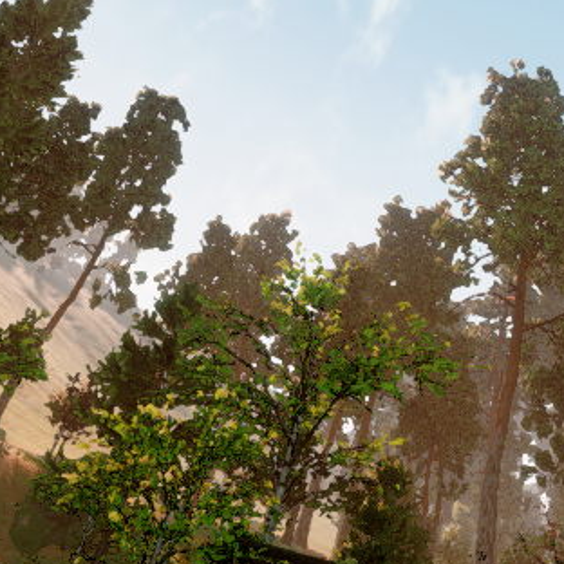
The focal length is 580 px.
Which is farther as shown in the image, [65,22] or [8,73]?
[65,22]

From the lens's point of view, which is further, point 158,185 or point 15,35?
point 158,185

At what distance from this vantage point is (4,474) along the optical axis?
3334cm

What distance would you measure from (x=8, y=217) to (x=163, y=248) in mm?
11786

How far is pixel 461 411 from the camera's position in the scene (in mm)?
60336

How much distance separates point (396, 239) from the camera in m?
64.4

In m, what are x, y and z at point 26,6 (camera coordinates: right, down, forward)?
(-18.36, -20.08, 41.02)

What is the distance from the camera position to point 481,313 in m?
77.3

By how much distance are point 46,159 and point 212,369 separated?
1115 inches

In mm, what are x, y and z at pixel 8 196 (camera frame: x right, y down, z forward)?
(-19853, -6716, 44245)

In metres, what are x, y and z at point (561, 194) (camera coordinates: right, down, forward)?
(27.27, -8.63, 53.25)

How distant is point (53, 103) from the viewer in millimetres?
43451

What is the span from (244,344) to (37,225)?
23351mm

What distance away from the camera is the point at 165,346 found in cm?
3076

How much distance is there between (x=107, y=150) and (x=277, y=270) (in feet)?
77.0

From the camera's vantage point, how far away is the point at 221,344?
75.7ft

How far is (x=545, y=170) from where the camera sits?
53250 millimetres

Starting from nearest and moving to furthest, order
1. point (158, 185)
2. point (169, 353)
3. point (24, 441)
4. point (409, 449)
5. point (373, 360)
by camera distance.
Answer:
point (373, 360) → point (169, 353) → point (24, 441) → point (158, 185) → point (409, 449)

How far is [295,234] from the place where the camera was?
216ft

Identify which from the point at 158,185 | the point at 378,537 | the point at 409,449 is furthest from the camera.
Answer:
the point at 409,449

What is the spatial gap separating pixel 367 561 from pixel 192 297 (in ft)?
50.5

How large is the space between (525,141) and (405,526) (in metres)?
44.6
